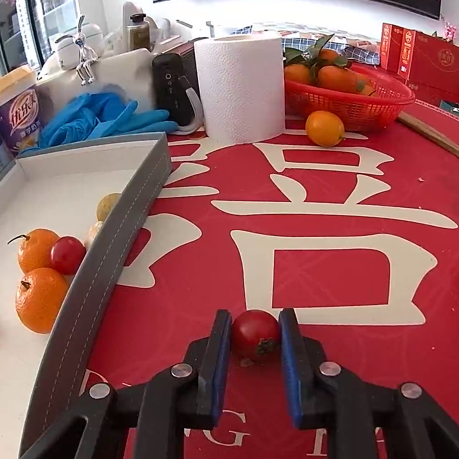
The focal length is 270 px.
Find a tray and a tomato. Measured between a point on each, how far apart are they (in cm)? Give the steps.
Tray: at (119, 232), depth ≈ 12.9 cm
Tomato: at (254, 334), depth ≈ 9.9 cm
Offset across the image ≈ 8.1 cm
Depth offset = 12.9 - 9.9 = 3.0 cm
Distance = √(offset across the image² + depth offset²) = √(8.1² + 3.0²) = 8.6 cm
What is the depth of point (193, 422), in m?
0.064
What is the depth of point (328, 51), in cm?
20.4
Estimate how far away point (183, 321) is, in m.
0.117
